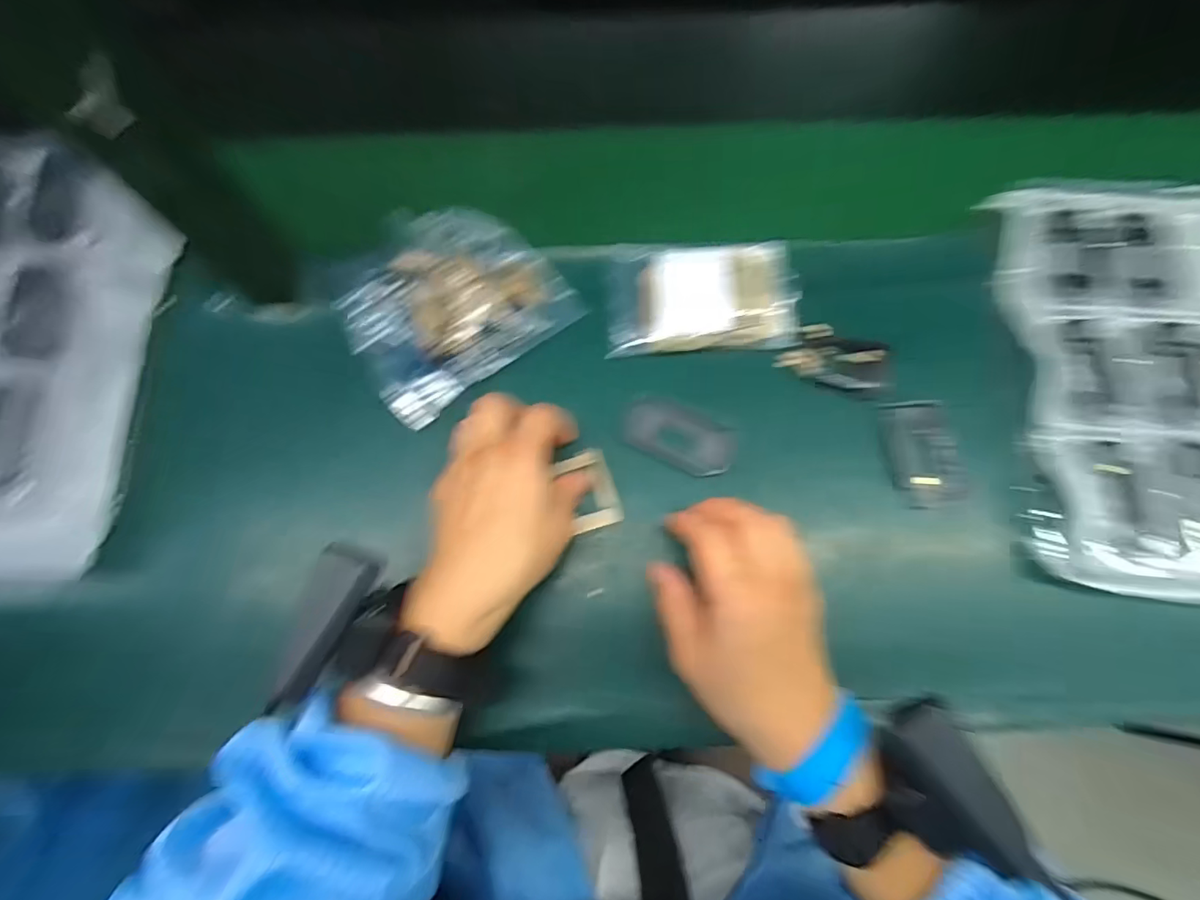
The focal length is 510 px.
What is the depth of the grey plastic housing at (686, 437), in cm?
36.3
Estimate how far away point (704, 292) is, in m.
0.368
